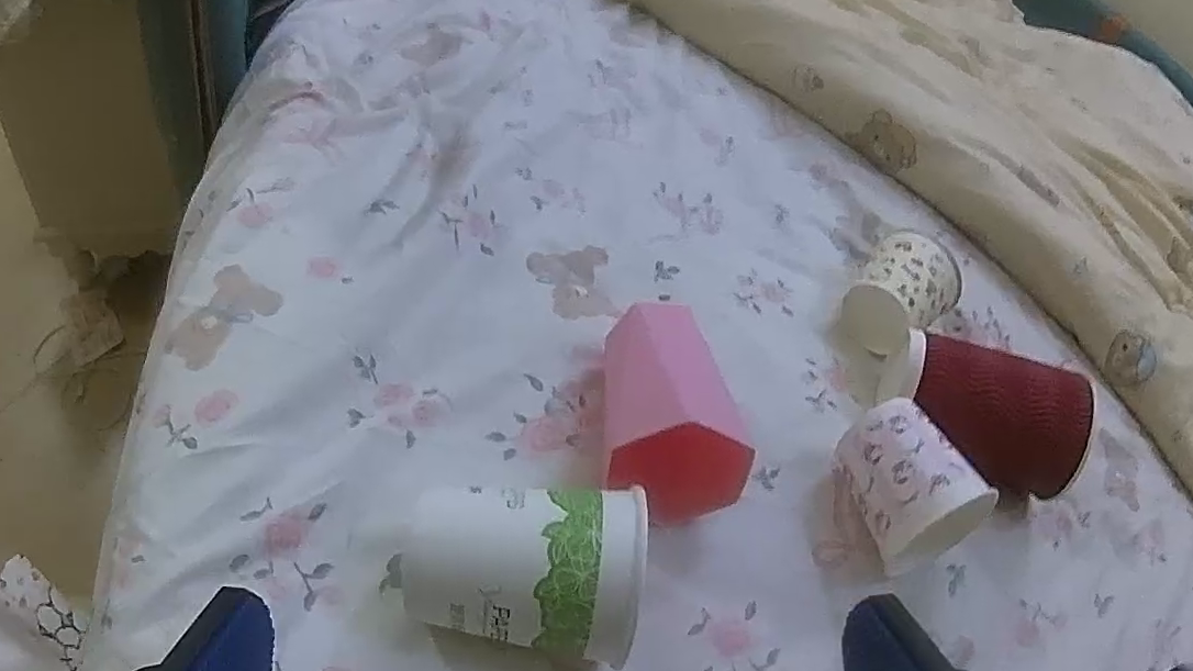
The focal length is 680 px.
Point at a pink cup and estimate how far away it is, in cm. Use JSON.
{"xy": [672, 414], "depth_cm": 26.8}
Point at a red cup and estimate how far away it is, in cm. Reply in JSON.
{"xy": [1006, 414], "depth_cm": 32.1}
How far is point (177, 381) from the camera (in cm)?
28.4
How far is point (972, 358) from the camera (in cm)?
33.5
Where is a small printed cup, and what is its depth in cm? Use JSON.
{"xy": [899, 292], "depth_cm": 37.6}
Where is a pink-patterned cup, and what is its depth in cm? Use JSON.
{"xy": [914, 485], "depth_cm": 28.4}
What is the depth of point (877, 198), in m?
0.507
